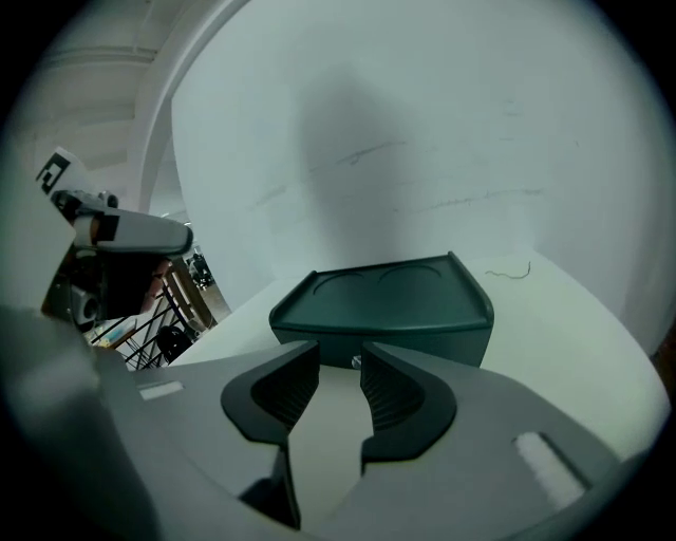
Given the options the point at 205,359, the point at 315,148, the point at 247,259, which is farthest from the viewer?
the point at 247,259

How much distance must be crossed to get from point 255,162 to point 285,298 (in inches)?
18.14

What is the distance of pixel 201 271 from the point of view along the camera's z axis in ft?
15.275

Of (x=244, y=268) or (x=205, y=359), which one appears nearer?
(x=205, y=359)

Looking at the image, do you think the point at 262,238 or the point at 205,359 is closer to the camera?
the point at 205,359

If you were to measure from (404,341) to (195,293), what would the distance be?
7.532ft

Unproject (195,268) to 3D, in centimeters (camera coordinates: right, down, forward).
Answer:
(-513.1, 5.2, 460.9)

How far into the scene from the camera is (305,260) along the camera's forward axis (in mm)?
496

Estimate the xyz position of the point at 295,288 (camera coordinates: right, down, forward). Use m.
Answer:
(-0.069, 0.034, 0.247)

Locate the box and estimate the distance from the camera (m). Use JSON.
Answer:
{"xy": [386, 301], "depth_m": 0.181}

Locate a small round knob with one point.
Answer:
(356, 362)

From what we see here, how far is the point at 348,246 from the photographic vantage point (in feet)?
1.388

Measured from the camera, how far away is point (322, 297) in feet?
0.752

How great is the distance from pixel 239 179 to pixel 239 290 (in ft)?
1.772

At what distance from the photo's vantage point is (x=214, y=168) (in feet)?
1.592

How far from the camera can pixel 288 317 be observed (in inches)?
7.78

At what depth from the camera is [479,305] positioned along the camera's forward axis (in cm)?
11.9

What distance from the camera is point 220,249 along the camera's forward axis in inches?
26.63

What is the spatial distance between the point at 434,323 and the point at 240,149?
0.674m
